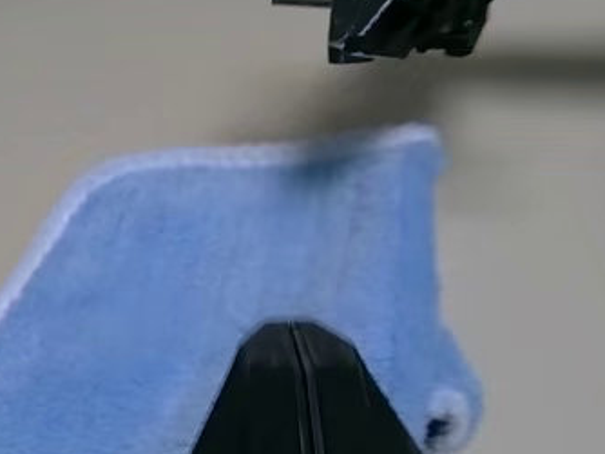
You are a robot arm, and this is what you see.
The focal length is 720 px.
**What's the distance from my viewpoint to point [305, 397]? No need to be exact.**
92 millimetres

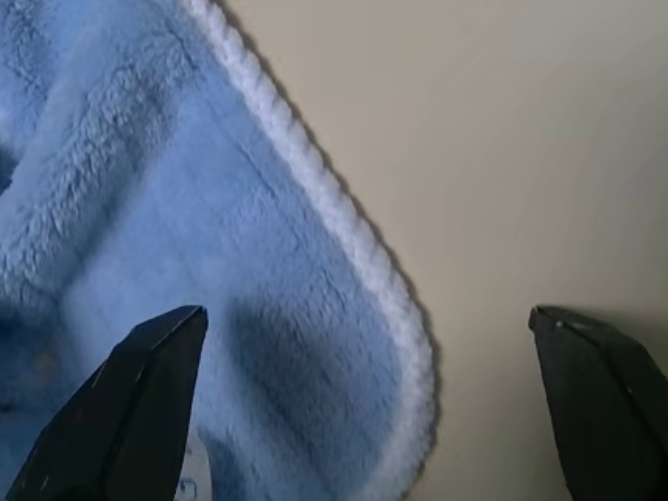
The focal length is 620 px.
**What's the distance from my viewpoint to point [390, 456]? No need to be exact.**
129 millimetres

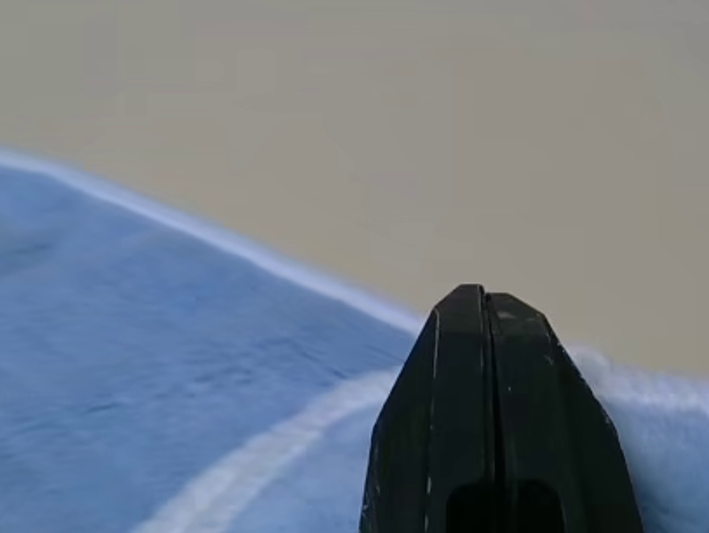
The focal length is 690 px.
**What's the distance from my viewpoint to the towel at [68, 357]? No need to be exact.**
190 millimetres

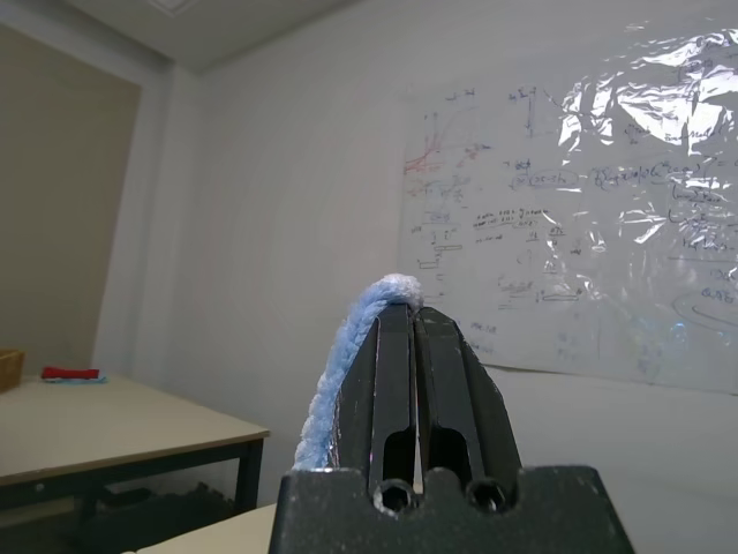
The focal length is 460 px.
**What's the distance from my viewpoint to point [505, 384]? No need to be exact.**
1158 millimetres

